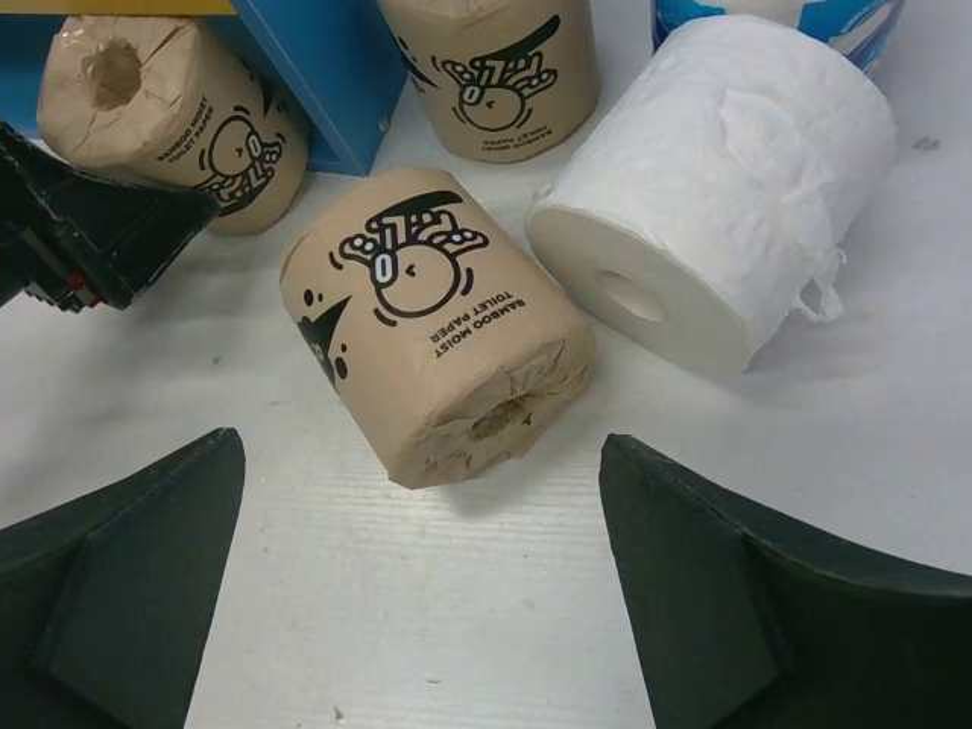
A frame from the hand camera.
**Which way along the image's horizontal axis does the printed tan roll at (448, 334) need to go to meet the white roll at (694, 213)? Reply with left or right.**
Right.

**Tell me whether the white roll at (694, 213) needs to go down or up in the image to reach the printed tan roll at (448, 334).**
Down.

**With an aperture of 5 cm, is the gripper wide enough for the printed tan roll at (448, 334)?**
Nope.

